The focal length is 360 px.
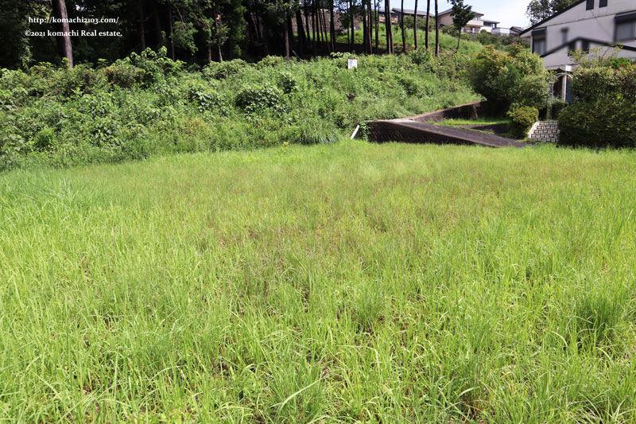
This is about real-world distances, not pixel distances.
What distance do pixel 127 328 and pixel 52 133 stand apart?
9.91 meters

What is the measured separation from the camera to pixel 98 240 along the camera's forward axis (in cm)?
334

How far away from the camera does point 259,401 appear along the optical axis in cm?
159

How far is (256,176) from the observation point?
21.3ft

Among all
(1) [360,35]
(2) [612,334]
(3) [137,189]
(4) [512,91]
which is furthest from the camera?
(1) [360,35]

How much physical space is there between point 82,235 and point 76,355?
2129 mm

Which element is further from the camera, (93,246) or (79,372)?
(93,246)

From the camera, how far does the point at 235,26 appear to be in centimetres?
3244

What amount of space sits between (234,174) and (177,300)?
4.73 metres

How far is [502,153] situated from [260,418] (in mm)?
8668

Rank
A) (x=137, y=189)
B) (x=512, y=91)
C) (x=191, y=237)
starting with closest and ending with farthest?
(x=191, y=237) < (x=137, y=189) < (x=512, y=91)

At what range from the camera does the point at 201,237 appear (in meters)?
3.49

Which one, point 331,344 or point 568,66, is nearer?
point 331,344

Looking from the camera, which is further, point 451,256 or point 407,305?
point 451,256

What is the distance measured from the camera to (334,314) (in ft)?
6.98

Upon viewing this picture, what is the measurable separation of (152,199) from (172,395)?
3837 millimetres

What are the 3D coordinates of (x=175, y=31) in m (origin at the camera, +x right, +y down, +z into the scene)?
(-9.68, -12.25, 24.28)

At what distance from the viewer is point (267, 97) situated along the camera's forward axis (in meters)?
13.3

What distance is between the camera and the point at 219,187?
5738 mm

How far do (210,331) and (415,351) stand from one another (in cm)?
109

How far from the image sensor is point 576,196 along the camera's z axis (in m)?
4.19

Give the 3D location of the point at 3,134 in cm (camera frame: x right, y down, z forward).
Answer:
(-717, -178, 816)

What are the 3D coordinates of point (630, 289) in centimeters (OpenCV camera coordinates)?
(192, 48, 220)
